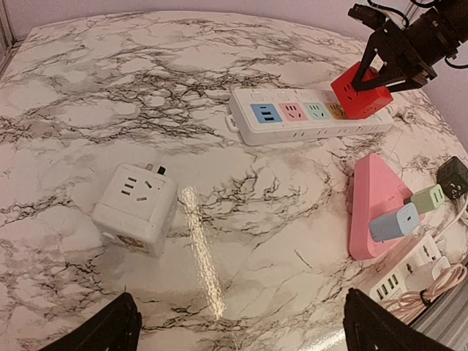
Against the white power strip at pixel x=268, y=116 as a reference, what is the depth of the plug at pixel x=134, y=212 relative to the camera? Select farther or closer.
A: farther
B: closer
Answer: B
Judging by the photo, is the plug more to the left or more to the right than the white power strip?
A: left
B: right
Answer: A
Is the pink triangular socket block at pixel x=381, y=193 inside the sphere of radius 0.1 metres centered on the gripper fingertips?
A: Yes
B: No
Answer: B
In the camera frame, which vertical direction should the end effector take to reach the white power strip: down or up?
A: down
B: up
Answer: B
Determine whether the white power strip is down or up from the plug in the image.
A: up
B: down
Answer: A
